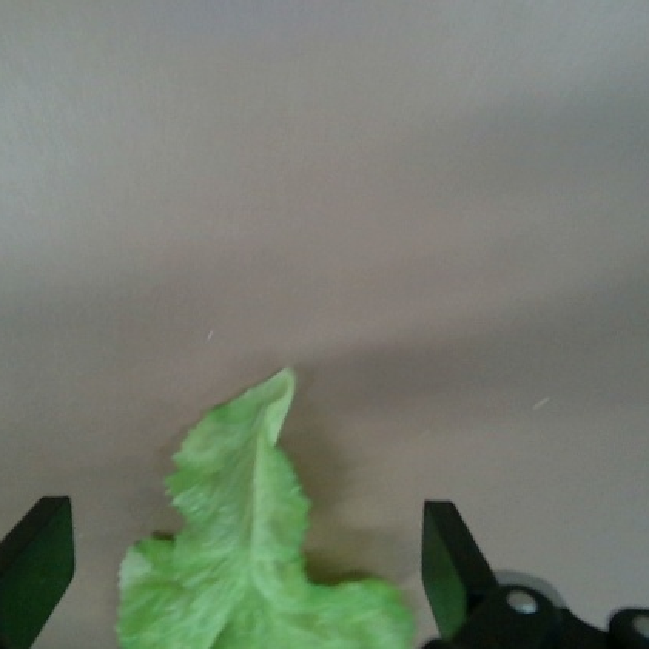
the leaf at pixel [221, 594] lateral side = Left
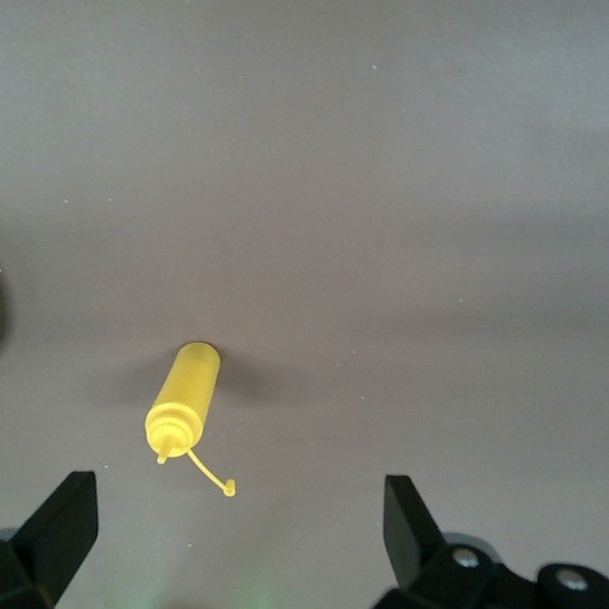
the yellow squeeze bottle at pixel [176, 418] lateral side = Left
